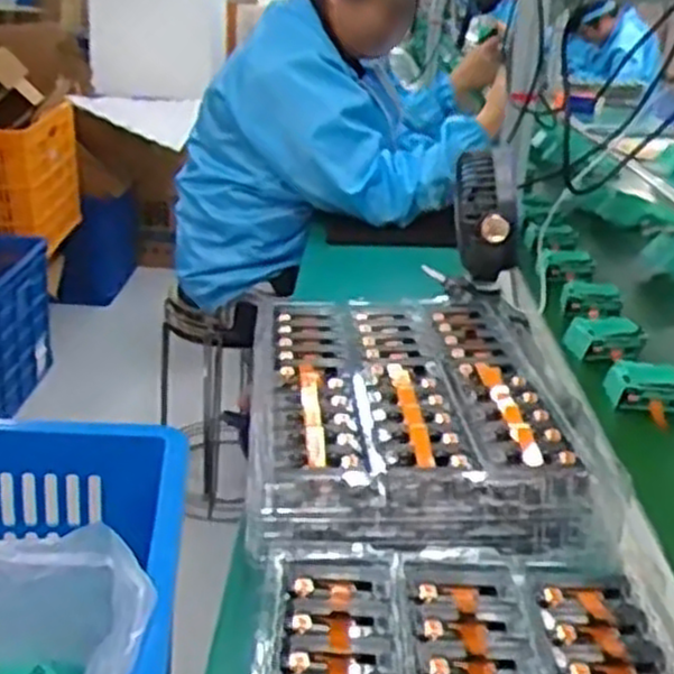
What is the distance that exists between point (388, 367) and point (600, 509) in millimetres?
250

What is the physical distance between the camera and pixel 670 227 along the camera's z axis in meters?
1.621

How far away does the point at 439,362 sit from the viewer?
2.708ft

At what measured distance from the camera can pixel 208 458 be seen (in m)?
1.996

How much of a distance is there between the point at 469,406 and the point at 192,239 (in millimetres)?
968

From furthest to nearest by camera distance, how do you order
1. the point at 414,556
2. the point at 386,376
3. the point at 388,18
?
the point at 388,18
the point at 386,376
the point at 414,556

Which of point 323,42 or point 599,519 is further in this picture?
point 323,42

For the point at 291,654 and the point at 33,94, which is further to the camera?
the point at 33,94

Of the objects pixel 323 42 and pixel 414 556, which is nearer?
pixel 414 556

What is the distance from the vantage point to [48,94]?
8.198ft

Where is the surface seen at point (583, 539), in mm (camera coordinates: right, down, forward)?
(182, 149, 635)

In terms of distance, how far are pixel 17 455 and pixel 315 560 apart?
0.902 feet

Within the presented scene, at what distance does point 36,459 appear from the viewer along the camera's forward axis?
2.327ft

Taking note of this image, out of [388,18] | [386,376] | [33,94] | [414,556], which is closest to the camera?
[414,556]

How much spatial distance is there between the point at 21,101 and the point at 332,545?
6.772 feet

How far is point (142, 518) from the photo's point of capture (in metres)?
0.716

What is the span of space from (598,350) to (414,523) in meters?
0.505

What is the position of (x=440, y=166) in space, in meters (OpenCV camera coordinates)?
(0.182, -0.301, 1.506)

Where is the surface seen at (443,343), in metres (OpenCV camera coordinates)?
(0.108, 0.007, 0.871)

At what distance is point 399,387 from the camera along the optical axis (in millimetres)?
775

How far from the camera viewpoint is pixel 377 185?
148.7cm

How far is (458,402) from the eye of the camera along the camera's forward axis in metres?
0.750

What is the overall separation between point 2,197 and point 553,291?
1749 mm
